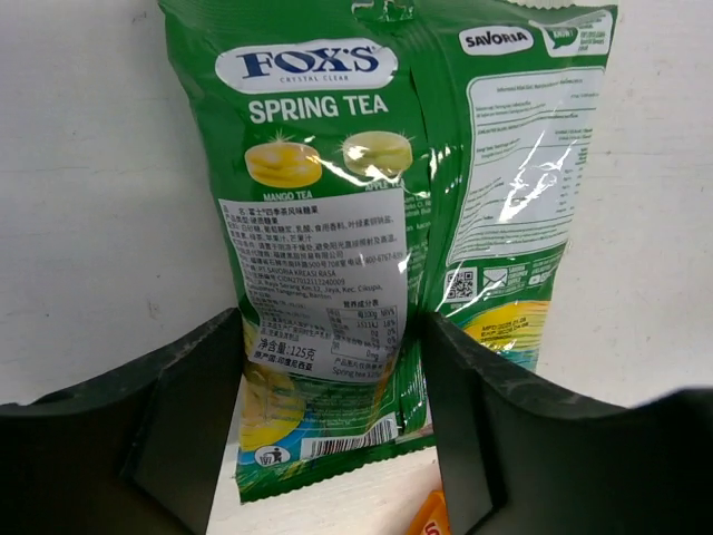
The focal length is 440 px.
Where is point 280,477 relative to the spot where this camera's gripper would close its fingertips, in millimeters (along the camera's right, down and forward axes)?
(-19, 56, 4)

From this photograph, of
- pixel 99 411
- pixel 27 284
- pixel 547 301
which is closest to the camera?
pixel 99 411

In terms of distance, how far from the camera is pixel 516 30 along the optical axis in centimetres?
11.6

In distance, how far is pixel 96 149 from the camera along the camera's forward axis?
12.0cm

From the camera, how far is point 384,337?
13.1 cm

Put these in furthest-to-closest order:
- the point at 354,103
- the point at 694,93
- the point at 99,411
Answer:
the point at 694,93, the point at 354,103, the point at 99,411

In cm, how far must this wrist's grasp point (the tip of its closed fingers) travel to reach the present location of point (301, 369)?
2.2

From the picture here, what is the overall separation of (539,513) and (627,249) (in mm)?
178

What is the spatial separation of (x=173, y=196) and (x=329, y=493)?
0.482 feet

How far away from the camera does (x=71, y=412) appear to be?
0.199 feet

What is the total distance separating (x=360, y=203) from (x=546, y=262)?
75mm

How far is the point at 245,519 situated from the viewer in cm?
18.8

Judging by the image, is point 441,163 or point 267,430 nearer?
point 441,163

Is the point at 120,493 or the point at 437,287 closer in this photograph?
the point at 120,493

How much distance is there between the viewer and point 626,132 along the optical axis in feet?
0.58

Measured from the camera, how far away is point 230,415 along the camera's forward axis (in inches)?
5.10

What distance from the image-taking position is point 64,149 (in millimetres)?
118

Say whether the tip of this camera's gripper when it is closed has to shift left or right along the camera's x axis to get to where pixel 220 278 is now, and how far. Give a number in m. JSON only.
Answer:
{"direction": "left", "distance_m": 0.037}

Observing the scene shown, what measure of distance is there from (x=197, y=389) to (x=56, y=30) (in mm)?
96

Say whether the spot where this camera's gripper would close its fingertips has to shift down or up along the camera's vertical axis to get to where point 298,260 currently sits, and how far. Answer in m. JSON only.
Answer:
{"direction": "up", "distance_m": 0.020}

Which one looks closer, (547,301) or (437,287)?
(437,287)

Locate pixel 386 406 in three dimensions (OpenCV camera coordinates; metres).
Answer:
(0.013, 0.045, 0.147)

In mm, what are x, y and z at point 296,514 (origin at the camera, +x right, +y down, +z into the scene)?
(-23, 110, 196)

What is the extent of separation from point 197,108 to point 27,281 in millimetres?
76

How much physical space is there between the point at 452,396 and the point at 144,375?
0.07 metres

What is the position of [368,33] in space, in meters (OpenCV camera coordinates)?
(0.005, -0.059, 0.108)

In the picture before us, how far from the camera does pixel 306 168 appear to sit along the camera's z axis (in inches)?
4.16
